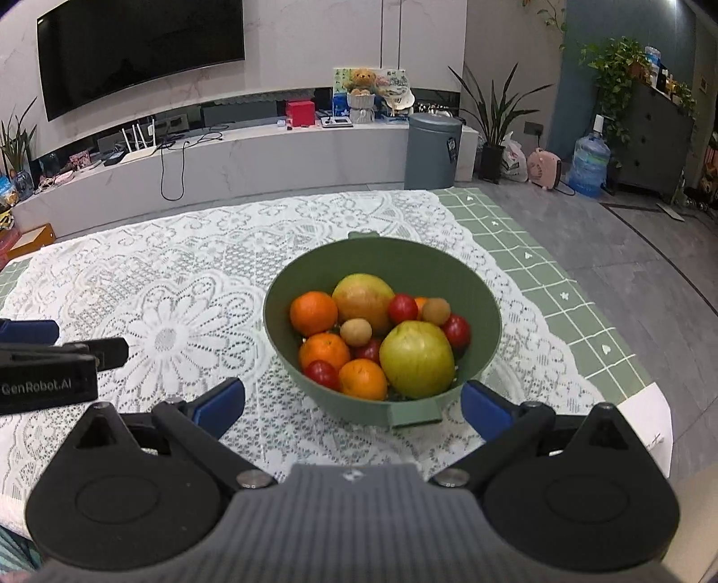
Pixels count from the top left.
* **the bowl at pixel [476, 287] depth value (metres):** 0.30
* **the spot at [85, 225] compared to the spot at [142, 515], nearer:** spot at [142, 515]
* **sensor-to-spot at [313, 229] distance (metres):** 0.51
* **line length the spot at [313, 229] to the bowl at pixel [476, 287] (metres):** 0.30
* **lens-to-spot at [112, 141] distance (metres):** 1.36
